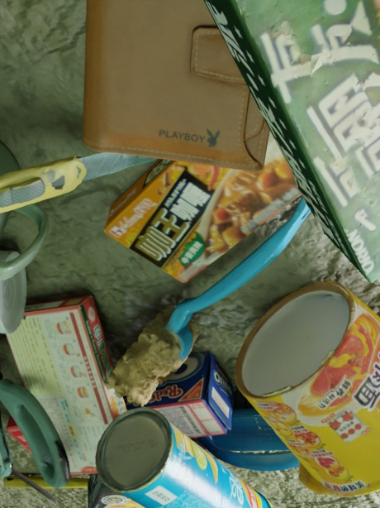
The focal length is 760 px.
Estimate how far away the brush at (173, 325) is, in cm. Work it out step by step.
Edges: (303, 199), (125, 400)
Real size parallel to the image plane ≈ 20.0 cm
Size in the image = √((303 − 125)² + (400 − 199)²) = 268 px
Depth = focal length × real size / size in the image = 760 × 20.0 / 268 = 56.7 cm
